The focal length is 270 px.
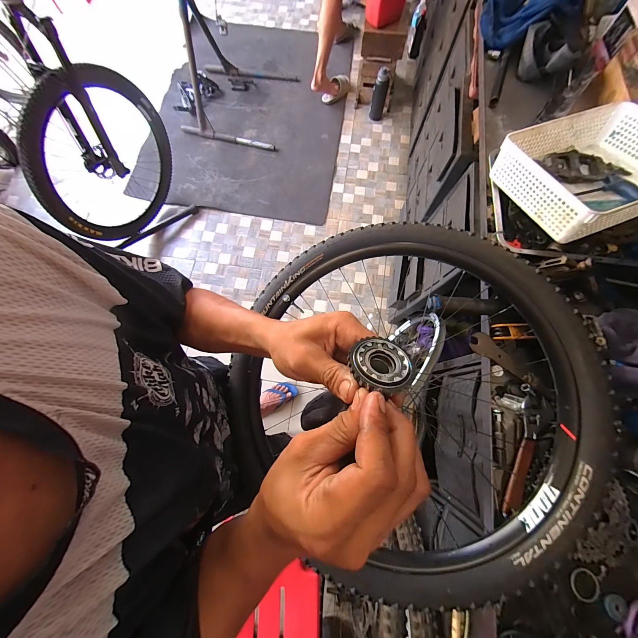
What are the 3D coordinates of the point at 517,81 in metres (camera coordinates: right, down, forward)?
(0.577, -0.690, 0.800)

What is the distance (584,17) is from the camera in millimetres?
871

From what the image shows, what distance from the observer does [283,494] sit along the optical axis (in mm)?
172

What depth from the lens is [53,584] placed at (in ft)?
0.512

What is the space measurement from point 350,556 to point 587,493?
51.0 centimetres

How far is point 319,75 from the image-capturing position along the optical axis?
1.759m

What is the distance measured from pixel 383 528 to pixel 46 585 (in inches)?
7.55

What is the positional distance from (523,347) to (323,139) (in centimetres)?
172.9

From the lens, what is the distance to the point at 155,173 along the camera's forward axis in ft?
4.997

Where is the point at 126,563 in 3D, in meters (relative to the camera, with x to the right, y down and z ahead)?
(-0.138, 0.175, 0.197)

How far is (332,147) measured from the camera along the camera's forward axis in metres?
1.764

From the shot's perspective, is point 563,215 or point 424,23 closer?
point 563,215

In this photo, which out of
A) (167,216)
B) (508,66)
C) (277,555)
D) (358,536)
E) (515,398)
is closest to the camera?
(358,536)

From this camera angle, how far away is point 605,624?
1.527 ft

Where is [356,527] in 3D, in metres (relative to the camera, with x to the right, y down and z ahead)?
(0.021, 0.115, 0.151)

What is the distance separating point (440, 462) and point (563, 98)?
1.086 meters

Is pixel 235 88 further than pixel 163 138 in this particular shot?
Yes

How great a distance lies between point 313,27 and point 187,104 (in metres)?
1.119

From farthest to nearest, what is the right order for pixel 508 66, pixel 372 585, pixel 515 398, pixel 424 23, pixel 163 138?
pixel 424 23 → pixel 163 138 → pixel 508 66 → pixel 515 398 → pixel 372 585

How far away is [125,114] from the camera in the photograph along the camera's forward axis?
133.5cm

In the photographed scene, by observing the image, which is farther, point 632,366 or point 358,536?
point 632,366

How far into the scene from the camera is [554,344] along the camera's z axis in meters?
0.503

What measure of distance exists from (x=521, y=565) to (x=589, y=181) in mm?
735
